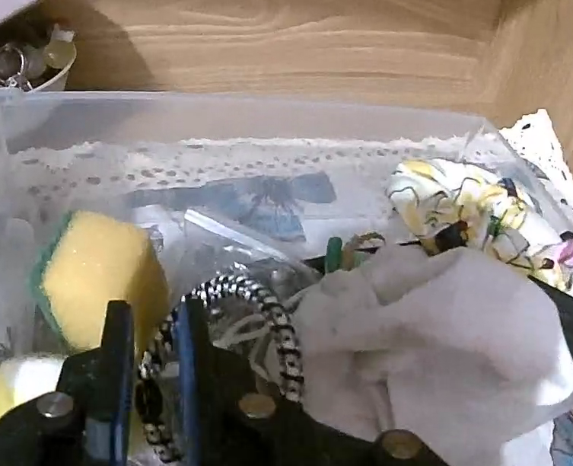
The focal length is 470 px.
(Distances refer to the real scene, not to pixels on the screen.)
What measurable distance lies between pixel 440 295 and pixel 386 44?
33.4cm

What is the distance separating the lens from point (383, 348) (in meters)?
0.122

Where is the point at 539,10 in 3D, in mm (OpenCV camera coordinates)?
(256, -195, 363)

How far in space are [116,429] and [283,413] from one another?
3.0 centimetres

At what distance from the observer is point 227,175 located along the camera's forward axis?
26.0 cm

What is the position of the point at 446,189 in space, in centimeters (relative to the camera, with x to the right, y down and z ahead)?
(6.3, -1.6, 17.5)

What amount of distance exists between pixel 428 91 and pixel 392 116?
260 mm

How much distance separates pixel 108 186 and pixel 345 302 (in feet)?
0.503

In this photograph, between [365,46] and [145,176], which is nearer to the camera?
[145,176]

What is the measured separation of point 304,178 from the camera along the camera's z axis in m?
0.278

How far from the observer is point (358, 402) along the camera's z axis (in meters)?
0.132

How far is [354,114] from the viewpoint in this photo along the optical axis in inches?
8.51

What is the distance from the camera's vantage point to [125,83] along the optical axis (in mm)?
315

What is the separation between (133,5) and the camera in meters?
0.277

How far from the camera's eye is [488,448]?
11.3cm

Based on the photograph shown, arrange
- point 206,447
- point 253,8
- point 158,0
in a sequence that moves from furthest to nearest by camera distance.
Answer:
point 253,8 > point 158,0 > point 206,447

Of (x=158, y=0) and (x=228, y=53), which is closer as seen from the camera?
(x=158, y=0)

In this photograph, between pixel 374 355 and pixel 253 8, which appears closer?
pixel 374 355

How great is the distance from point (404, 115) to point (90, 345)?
0.179 m

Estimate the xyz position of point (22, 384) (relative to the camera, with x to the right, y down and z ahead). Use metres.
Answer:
(-0.067, 0.042, 0.105)

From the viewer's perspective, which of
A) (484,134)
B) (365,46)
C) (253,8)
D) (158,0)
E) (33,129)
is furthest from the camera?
(365,46)

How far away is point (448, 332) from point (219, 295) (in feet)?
0.229

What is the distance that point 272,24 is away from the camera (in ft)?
1.096
